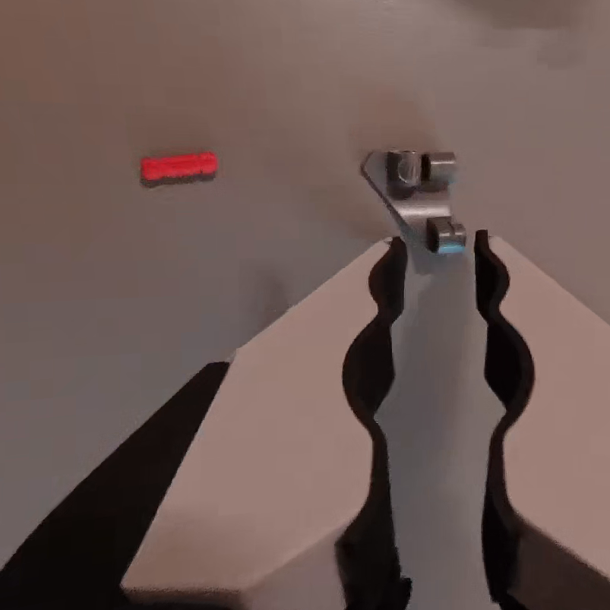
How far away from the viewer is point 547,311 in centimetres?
9.9

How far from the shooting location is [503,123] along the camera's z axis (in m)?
0.152

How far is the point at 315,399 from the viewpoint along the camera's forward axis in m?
0.088

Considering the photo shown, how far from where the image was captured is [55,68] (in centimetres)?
14.5

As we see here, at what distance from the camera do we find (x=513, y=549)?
2.68 inches

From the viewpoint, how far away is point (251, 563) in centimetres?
6.9
